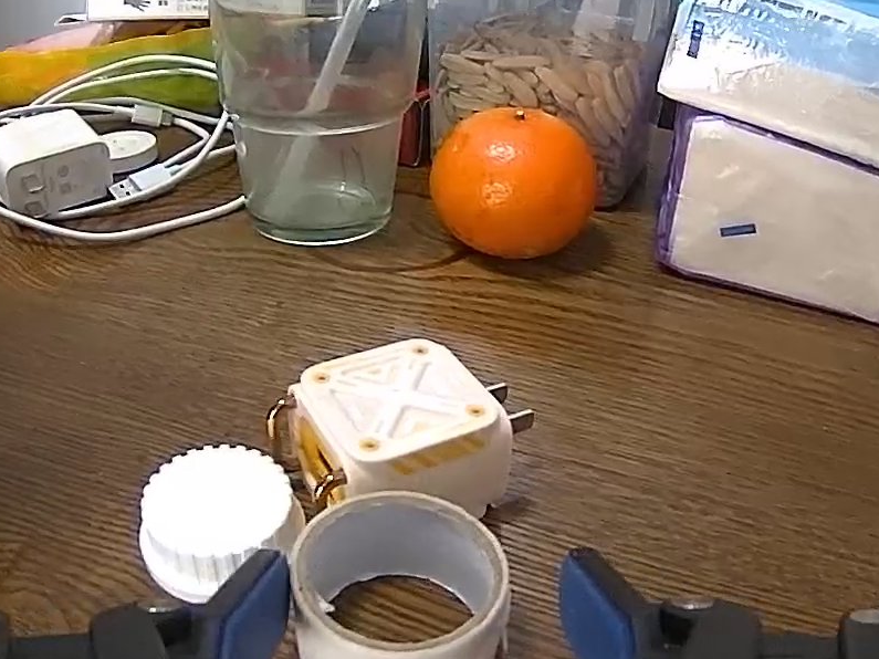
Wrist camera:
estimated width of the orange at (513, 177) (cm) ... 6.4
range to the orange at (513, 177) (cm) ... 29.9
